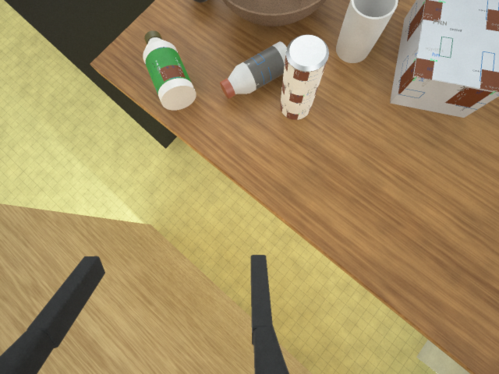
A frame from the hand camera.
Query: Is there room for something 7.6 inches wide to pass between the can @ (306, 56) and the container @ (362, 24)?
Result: no
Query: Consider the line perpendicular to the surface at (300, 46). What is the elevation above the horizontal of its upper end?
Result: around 90°
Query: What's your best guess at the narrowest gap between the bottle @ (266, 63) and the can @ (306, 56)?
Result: around 1.2 inches
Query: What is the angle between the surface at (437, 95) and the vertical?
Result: around 0°
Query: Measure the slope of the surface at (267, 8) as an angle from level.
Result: around 0°
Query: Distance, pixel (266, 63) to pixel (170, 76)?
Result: around 6.1 inches
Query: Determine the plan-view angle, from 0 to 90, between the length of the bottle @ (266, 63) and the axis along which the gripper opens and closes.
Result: around 30°
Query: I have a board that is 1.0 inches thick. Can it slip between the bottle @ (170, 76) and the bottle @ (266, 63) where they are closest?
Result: yes
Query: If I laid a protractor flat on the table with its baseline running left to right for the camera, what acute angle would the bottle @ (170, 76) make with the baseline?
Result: around 66°
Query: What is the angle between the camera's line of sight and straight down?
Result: around 13°
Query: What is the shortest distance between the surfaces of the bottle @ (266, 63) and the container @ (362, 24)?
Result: around 3.7 inches
